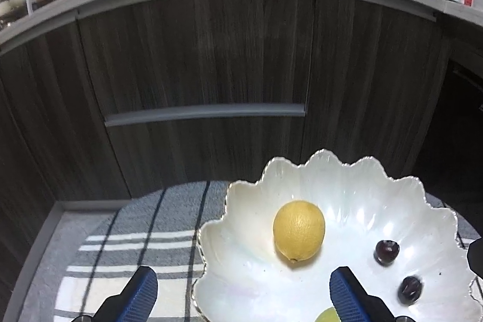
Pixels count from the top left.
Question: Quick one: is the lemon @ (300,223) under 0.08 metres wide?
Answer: Yep

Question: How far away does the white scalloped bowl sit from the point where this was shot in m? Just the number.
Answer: 0.244

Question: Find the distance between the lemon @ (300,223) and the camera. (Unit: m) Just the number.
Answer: 0.250

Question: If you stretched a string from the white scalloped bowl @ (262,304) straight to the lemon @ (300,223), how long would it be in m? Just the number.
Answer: 0.088

